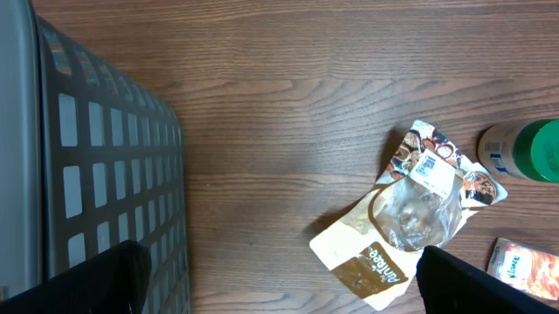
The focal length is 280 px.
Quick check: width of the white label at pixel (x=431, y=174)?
Approximately 48 millimetres.
